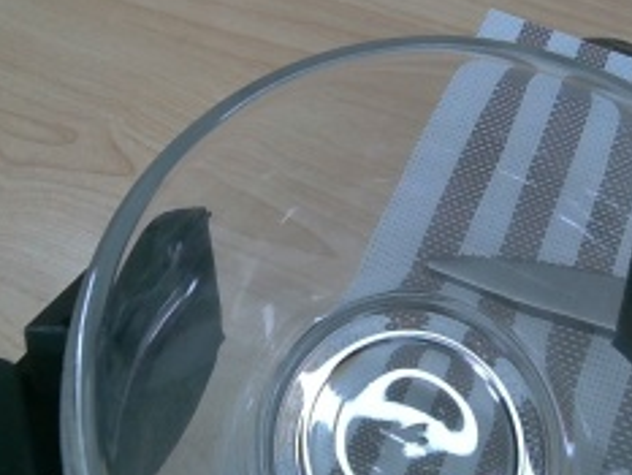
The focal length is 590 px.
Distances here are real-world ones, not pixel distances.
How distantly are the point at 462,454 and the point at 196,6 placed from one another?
7.28 inches

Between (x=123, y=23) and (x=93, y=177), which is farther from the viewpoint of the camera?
(x=123, y=23)

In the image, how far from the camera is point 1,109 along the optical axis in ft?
0.693

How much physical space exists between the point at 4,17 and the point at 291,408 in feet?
0.612

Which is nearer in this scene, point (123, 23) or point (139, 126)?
point (139, 126)

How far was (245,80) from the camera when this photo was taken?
211 millimetres

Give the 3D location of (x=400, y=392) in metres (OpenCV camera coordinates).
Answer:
(0.022, 0.041, 0.156)

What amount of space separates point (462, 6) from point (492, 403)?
0.151m

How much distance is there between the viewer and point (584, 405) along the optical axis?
148 millimetres

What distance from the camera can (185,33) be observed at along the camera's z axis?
0.730 feet

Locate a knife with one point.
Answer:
(530, 289)

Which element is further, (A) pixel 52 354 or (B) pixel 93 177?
(B) pixel 93 177

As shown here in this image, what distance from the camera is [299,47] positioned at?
217 millimetres

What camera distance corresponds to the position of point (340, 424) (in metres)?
0.152

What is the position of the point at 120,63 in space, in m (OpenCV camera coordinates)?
(-0.070, -0.063, 0.218)

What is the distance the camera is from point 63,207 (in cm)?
19.3

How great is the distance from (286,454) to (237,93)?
11.9cm

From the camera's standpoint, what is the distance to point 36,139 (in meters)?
0.205

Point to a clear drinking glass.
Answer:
[204, 153]
